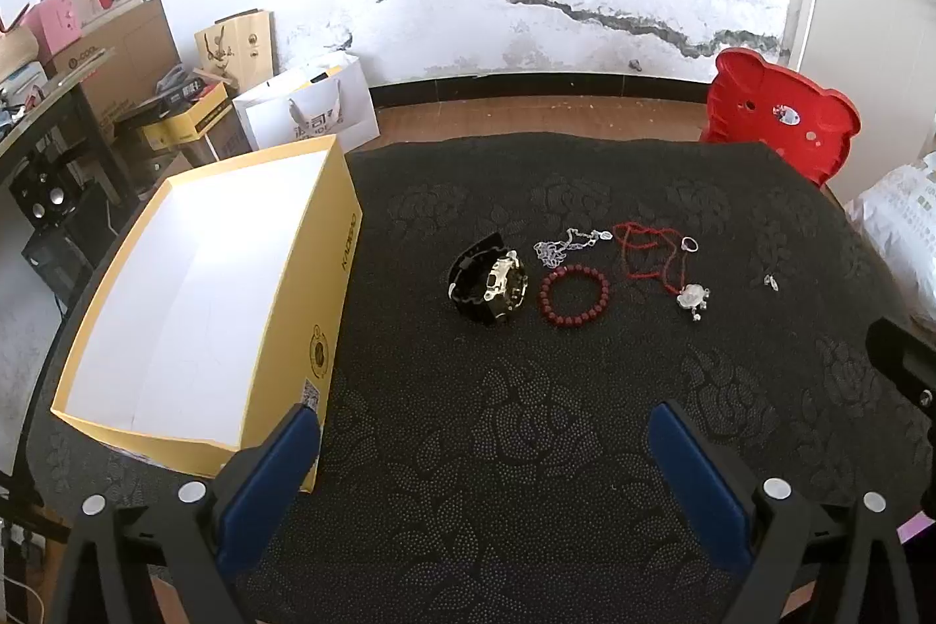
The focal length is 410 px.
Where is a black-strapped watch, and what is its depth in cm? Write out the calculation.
Position in the image: (488, 279)
Edges: (457, 308), (517, 257)
Size in the image = √((517 − 457)² + (308 − 257)²) = 79 px
True size ≈ 6.4 cm
Depth = focal length × true size / size in the image = 410 × 6.4 / 79 = 33.2 cm
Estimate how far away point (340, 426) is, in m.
0.291
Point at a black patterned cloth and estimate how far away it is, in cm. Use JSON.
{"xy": [492, 506], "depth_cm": 24.9}
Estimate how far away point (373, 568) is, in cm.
22.2
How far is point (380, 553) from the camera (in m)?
0.229
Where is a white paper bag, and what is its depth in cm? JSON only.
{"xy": [323, 97], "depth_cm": 113.4}
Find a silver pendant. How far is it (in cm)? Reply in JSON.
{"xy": [694, 297], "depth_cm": 33.6}
